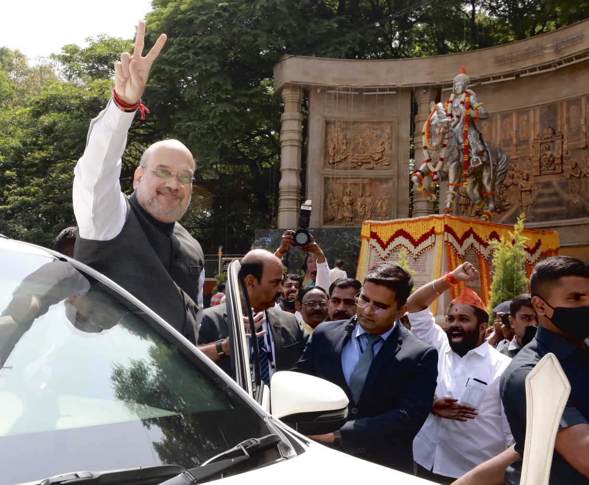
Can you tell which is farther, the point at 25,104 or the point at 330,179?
the point at 25,104

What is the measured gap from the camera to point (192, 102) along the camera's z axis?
21469 mm

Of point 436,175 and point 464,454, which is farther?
point 436,175

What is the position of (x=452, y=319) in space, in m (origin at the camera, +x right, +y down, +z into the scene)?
(0.96, 0.47, 3.84)

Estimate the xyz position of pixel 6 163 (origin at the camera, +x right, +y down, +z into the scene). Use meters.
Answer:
(-10.58, -2.93, 23.23)

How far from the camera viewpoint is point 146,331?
1747 mm

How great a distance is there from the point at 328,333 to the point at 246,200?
21.7m

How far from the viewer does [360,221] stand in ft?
66.9

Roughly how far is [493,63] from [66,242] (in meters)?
17.3

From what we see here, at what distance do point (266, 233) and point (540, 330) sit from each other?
16193 mm

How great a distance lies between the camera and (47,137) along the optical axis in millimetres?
23062

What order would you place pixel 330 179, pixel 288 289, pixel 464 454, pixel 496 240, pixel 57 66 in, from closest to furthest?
pixel 464 454
pixel 288 289
pixel 496 240
pixel 330 179
pixel 57 66

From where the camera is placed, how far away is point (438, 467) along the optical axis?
3.50m

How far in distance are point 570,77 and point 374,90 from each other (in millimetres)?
5899

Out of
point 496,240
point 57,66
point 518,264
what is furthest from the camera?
point 57,66

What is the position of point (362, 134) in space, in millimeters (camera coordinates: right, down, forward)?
(2285, -3600, 21078)

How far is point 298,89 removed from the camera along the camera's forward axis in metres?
20.4

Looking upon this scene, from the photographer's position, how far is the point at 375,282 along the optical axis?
3049mm

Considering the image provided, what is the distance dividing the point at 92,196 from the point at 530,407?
1733 mm

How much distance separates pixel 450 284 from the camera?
3.78m

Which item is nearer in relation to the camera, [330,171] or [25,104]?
[330,171]

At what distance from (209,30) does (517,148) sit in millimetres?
10819

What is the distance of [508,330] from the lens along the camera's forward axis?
5.30 metres
